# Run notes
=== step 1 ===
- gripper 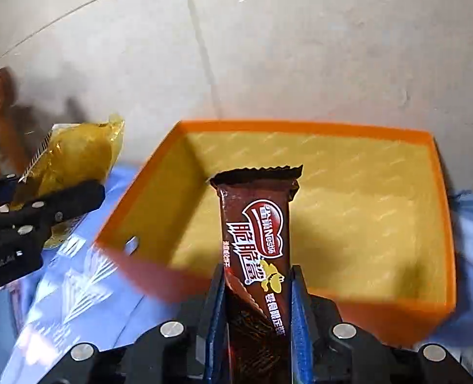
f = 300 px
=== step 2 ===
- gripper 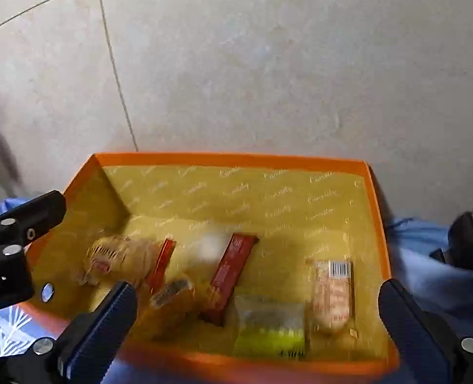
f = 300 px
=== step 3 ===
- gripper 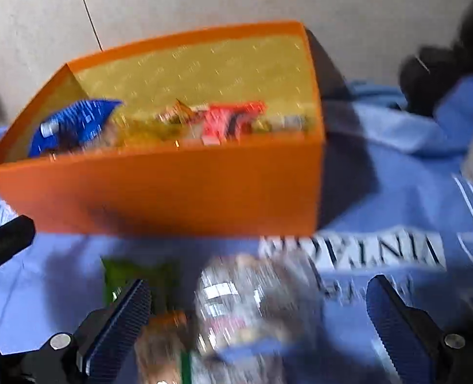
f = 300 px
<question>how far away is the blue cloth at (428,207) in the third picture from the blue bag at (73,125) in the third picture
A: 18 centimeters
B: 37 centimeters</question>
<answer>B</answer>
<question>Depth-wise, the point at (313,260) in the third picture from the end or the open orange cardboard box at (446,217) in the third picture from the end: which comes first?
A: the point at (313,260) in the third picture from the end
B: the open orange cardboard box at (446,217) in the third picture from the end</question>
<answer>B</answer>
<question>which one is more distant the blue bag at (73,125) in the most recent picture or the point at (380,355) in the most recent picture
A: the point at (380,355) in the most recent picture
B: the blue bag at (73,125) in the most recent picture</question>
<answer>B</answer>
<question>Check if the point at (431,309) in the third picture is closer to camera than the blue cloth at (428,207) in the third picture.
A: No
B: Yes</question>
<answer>B</answer>
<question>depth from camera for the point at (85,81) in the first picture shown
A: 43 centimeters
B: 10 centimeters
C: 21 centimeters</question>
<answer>A</answer>
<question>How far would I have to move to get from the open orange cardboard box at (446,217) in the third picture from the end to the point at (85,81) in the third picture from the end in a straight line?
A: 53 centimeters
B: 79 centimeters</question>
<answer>A</answer>
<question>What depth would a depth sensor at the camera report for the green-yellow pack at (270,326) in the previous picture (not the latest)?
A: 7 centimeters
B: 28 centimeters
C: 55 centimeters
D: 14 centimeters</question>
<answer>B</answer>
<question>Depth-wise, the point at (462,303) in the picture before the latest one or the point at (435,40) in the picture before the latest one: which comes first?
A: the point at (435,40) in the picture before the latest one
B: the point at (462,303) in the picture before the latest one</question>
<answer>A</answer>
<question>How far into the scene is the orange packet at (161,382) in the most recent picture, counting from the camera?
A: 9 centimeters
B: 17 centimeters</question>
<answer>B</answer>
